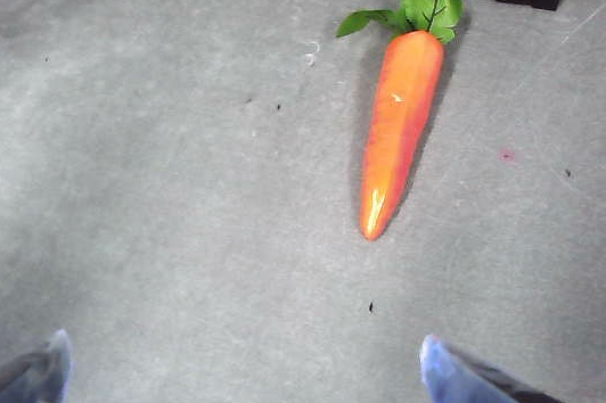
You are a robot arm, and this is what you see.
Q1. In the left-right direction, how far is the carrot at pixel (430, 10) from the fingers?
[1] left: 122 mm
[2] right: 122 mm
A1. 2

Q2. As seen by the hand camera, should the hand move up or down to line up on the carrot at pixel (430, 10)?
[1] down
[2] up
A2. 2

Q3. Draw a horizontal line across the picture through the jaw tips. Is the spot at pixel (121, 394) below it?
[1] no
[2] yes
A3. 2

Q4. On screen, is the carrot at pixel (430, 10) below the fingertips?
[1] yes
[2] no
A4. 2

